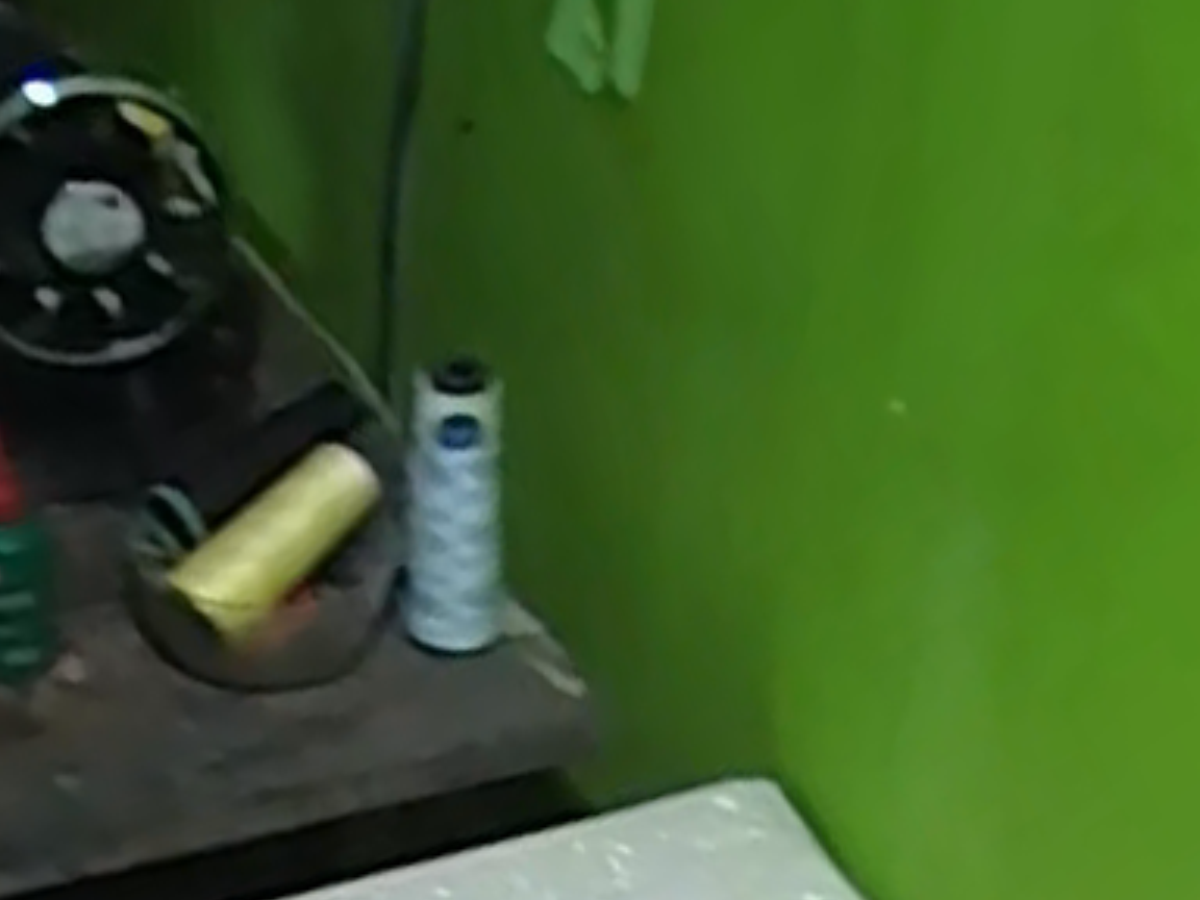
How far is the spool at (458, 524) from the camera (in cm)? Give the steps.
Endpoints: (454, 358), (454, 655)
Real span ~ 14.2 cm
Span in the image = 655 - 358 = 297 px
Focal length ~ 2170 px
Depth = focal length * real span / span in the image = 2170 * 14.2 / 297 = 103.8 cm
